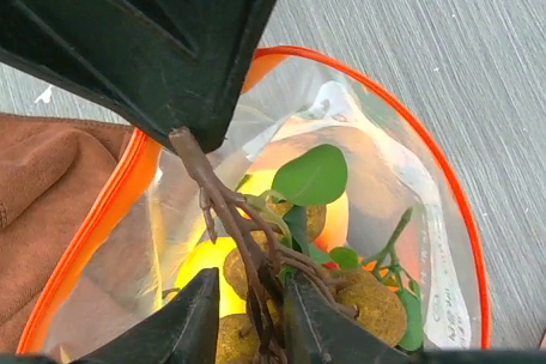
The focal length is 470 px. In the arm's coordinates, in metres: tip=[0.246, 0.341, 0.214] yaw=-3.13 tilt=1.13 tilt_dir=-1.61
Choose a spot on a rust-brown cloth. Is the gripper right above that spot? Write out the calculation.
Rust-brown cloth: pixel (14, 184)
Where the gripper would land: (250, 279)
Gap right in the picture ≈ -0.133 m
Gap up in the picture ≈ 0.075 m
Picture right, in the arm's axes = (cos(yaw), sin(yaw)) = (cos(-3.13), sin(-3.13)) = (-1.000, -0.012)
Picture up, in the arm's axes = (-sin(yaw), cos(yaw)) = (0.012, -1.000)
Move = gap right * picture right + gap up * picture up = -0.133 * (-1.000, -0.012) + 0.075 * (0.012, -1.000) = (0.134, -0.073) m
Target = tip + move = (0.246, 0.341) + (0.134, -0.073) = (0.380, 0.268) m
Distance to move = sqrt(0.134^2 + (-0.073)^2) = 0.153 m
Lined up (within 0.02 m)? 0.153 >= 0.02, so no
